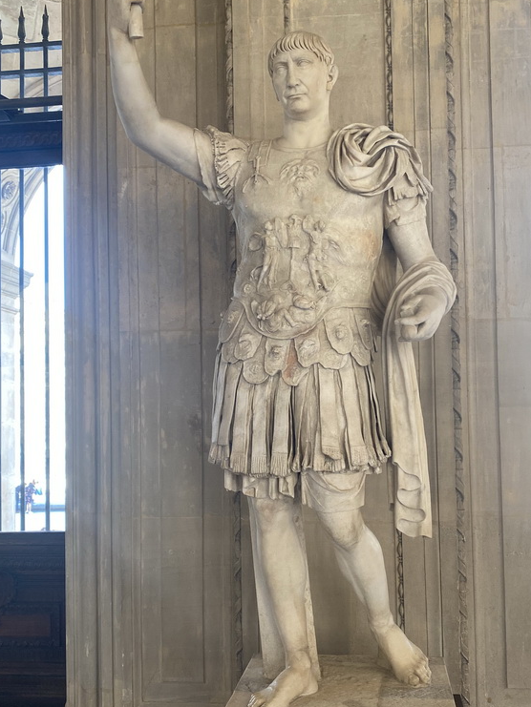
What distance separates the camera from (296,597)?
2857 millimetres

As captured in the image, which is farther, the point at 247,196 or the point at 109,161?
the point at 109,161

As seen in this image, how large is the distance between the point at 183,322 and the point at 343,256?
4.15 ft

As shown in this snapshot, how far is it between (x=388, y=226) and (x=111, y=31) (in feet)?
3.72

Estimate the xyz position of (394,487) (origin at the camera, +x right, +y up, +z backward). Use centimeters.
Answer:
(45, -47, -289)

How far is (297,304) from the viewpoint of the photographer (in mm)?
2719

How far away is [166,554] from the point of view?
379cm

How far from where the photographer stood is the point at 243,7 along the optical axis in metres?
3.83

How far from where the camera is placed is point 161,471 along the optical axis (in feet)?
12.6

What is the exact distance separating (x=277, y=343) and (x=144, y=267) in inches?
54.2

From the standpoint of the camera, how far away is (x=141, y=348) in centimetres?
390

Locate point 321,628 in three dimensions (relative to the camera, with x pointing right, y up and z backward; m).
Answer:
(0.24, -1.18, -3.51)

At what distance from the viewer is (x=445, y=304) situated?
2.70m

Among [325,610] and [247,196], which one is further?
[325,610]

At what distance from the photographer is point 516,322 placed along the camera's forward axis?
3.62 m

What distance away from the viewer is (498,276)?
3.64 metres

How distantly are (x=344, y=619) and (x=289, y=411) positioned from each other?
1272mm

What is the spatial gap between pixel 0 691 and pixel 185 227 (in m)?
3.06

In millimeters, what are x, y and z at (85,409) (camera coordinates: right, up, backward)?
(-845, -266, -3938)

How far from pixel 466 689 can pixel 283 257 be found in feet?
6.74

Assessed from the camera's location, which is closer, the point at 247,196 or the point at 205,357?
the point at 247,196
